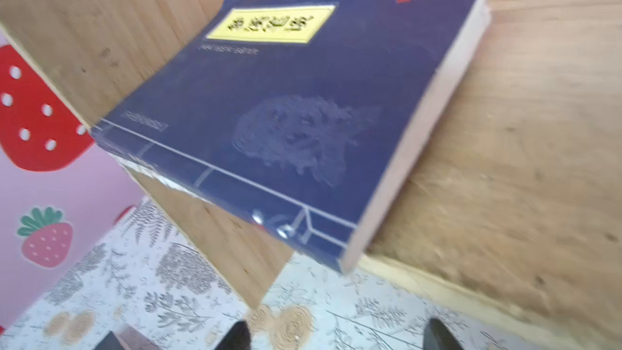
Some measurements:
### Straight-line distance, gripper fingertips to the central navy book @ (283, 121)?
8 cm.

### What 3D move, in the hand's own frame, puts the fingertips on the yellow label @ (289, 23)?
Left 2 cm / up 7 cm / forward 13 cm.

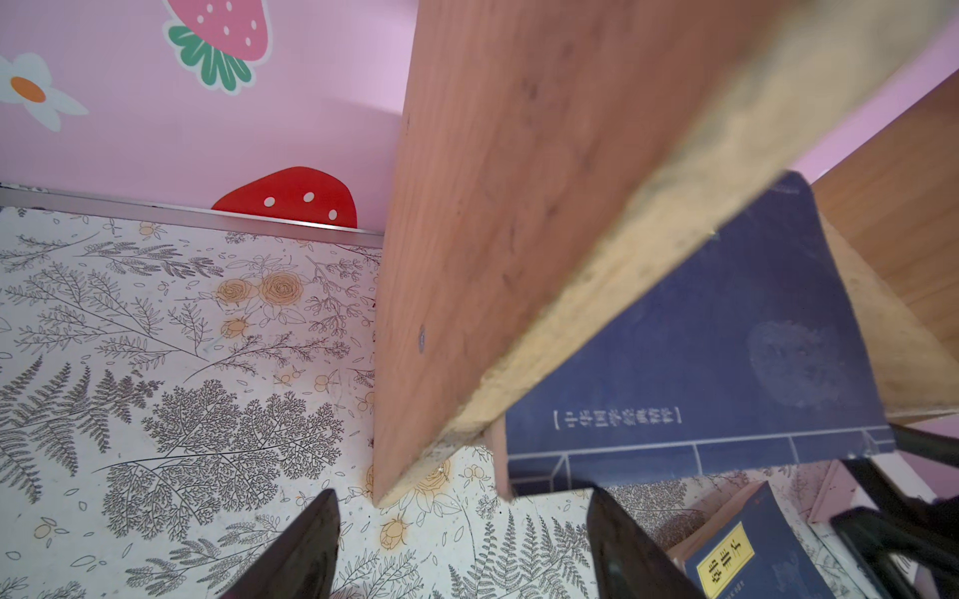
### Straight-line distance, gripper fingertips to the yellow label?
39 cm.

### What 3D move, in the hand's own frame, puts the fingertips on the central navy book @ (724, 379)?
Right 9 cm / up 1 cm / forward 4 cm.

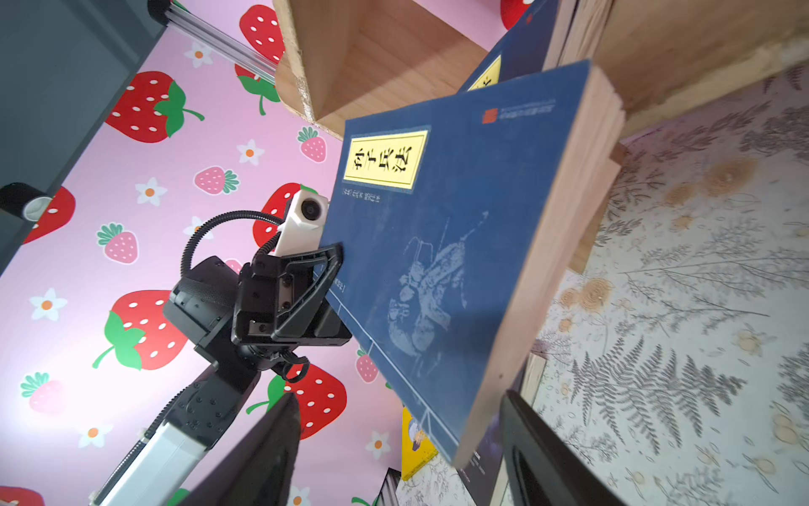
### Straight-line distance, gripper fingertips to the book @ (473, 183)?
8 cm.

